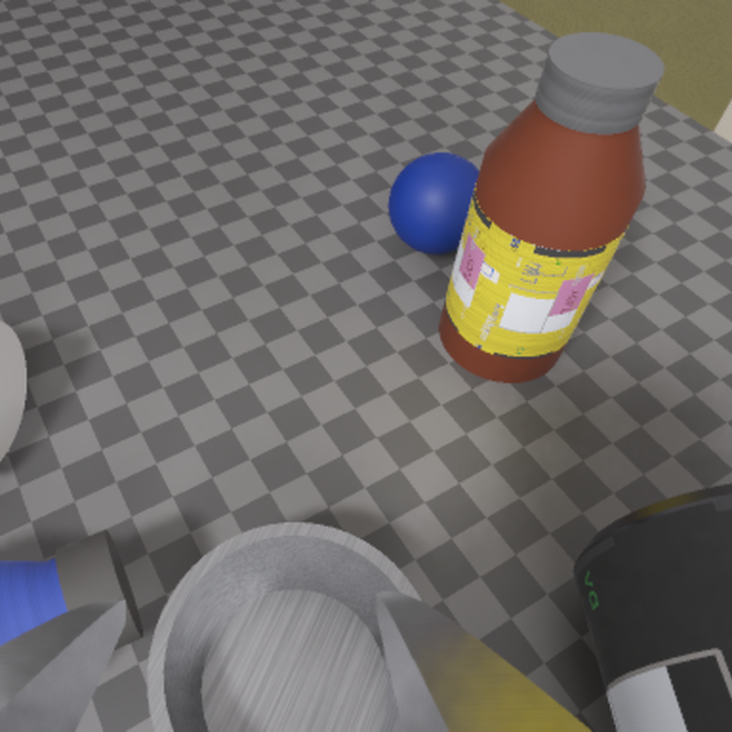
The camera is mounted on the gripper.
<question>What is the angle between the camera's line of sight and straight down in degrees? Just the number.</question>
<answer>38</answer>
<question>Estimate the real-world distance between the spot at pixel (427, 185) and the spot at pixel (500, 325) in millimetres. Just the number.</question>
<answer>70</answer>
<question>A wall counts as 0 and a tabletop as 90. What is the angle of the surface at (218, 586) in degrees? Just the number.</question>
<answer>13</answer>
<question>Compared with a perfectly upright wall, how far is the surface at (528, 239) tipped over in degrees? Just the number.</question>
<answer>1</answer>
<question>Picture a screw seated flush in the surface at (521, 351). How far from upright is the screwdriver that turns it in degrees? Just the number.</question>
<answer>89</answer>
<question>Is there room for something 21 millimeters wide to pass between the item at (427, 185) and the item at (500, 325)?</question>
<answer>no</answer>
